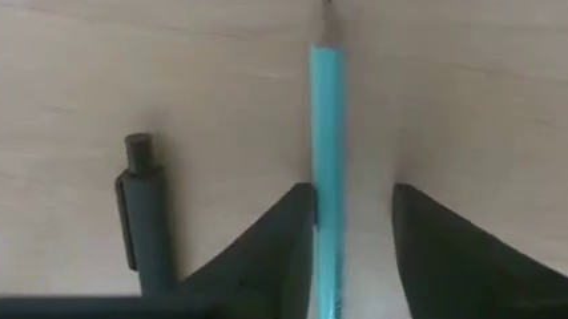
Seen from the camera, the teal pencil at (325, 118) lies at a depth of 10.0 centimetres.
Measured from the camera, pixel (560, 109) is 8.9 centimetres away.
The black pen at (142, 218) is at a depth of 11.6 centimetres.
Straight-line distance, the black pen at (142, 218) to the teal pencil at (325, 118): 5.4 centimetres.
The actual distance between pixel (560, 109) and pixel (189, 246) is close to 10.1 centimetres.
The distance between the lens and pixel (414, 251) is 8.7 centimetres.
